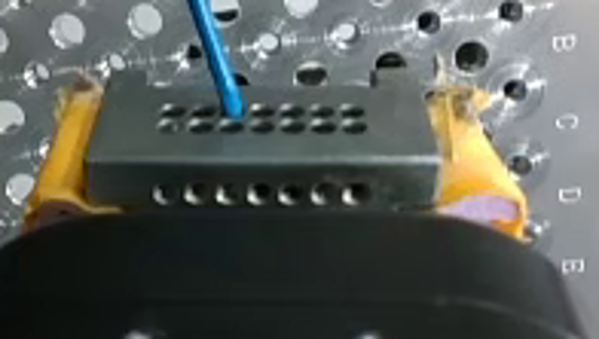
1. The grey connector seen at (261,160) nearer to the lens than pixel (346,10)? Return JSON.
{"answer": true}
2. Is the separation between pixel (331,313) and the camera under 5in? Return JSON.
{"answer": true}
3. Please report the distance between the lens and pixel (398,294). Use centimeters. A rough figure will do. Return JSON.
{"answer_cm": 8}
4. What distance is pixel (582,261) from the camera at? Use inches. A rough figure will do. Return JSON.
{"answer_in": 10}
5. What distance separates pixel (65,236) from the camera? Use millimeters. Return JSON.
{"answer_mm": 90}
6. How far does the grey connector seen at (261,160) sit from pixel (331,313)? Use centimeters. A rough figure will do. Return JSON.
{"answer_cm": 4}
